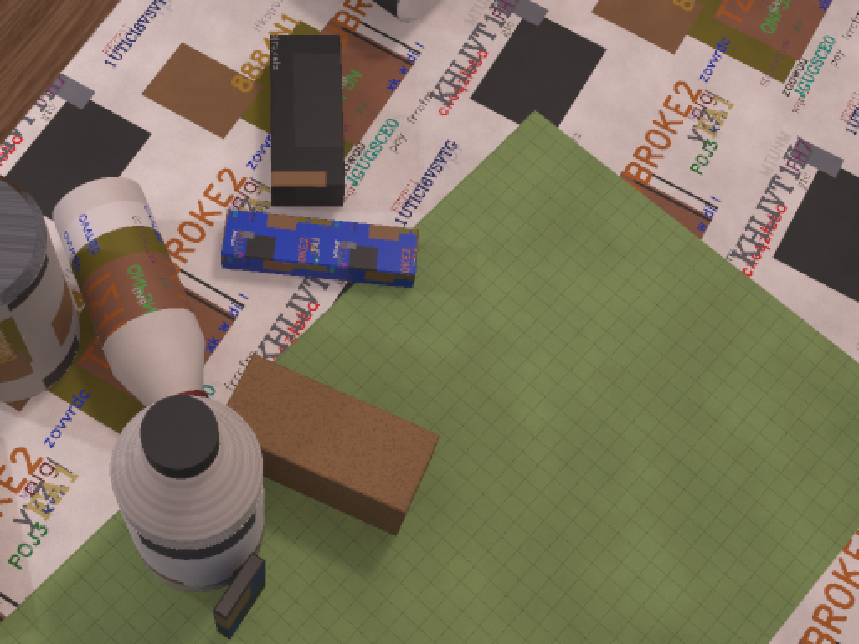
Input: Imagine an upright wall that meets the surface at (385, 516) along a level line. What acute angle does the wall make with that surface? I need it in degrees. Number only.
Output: 0
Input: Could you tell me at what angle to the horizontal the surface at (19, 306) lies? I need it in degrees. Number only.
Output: 89
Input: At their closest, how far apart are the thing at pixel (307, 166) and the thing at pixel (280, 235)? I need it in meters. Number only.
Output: 0.013
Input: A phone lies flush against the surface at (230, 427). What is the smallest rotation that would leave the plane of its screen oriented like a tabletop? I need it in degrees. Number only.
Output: 57
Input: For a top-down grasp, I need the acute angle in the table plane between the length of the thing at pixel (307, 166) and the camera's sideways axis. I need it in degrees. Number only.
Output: 87
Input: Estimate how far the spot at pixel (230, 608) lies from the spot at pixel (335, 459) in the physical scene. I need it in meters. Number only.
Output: 0.087
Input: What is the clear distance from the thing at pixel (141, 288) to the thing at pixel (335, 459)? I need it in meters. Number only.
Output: 0.005
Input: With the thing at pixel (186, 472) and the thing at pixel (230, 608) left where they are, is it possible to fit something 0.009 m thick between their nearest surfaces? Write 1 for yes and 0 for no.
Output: 0
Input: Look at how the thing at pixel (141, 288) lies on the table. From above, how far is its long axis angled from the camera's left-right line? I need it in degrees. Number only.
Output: 65
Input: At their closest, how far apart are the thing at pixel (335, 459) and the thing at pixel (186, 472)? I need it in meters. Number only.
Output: 0.006
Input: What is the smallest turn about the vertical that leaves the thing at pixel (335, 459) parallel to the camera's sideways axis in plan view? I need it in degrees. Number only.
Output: 23
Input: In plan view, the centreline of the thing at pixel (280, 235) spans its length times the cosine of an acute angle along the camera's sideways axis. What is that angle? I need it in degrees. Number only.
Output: 3
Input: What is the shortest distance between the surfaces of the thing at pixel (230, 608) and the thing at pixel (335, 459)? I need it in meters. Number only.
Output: 0.049
